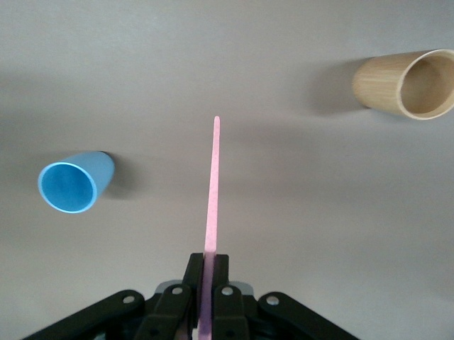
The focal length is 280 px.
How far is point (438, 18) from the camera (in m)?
0.41
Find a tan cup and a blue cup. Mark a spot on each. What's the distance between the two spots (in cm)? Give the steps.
Tan cup: at (410, 85), depth ≈ 41.1 cm
Blue cup: at (72, 183), depth ≈ 44.2 cm
Difference across the image ≈ 54.9 cm
Depth difference = 44.2 - 41.1 = 3.1 cm
Distance = sqrt(difference across the image^2 + depth difference^2) = sqrt(54.9^2 + 3.1^2) = 55.0 cm
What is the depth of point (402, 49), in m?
0.43
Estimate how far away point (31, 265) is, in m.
0.56
